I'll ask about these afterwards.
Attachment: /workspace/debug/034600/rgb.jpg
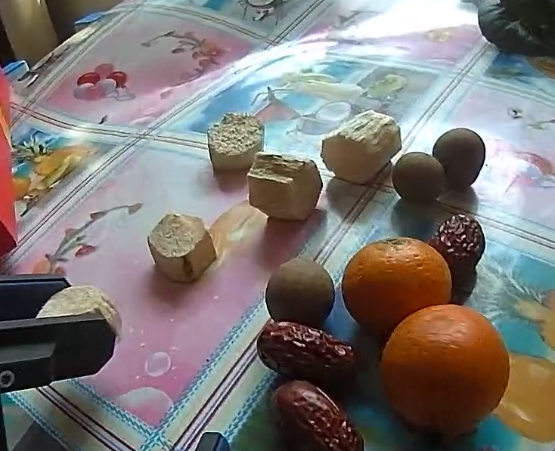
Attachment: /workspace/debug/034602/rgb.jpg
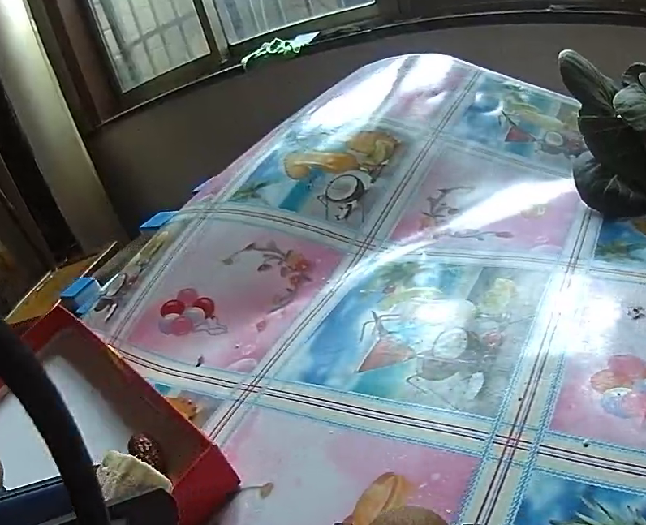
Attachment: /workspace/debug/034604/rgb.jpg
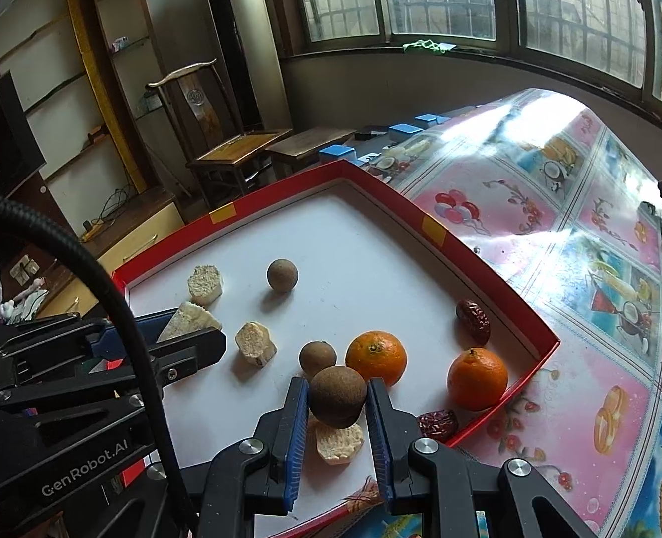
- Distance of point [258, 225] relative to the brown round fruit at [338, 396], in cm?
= 21.6
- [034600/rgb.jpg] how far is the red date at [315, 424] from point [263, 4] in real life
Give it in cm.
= 36.8
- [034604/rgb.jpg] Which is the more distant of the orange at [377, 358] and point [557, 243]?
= point [557, 243]
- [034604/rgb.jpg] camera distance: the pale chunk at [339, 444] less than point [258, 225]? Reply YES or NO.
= YES
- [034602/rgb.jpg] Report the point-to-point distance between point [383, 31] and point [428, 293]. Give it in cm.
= 113.8
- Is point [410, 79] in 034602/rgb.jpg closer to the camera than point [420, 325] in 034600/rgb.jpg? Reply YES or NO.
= NO
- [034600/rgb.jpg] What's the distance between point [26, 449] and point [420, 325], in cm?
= 13.4
